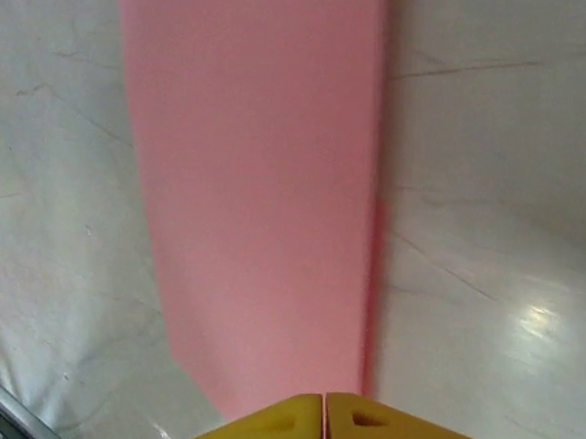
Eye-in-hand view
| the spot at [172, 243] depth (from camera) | 19.1 cm. |
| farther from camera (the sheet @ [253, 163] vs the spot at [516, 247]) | The sheet @ [253, 163]. |
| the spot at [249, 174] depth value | 15.4 cm. |
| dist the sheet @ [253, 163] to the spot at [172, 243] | 5.6 cm. |
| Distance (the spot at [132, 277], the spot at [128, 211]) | 3.0 cm. |
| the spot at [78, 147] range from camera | 21.1 cm. |
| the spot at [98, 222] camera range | 22.1 cm. |
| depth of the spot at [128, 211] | 20.3 cm. |
